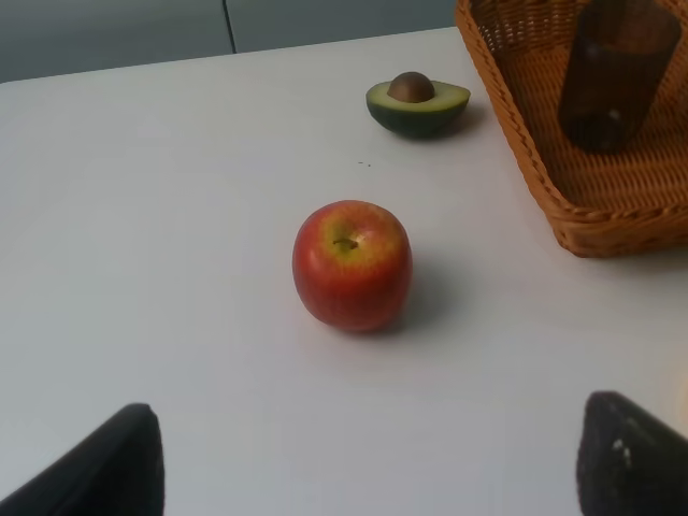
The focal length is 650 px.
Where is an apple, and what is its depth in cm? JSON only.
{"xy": [353, 264], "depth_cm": 39.0}
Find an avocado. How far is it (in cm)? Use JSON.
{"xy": [418, 104], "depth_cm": 52.7}
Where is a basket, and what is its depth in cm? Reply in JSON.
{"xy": [538, 160], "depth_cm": 43.7}
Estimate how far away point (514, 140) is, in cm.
45.7
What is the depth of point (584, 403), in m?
0.40
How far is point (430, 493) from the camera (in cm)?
36.7
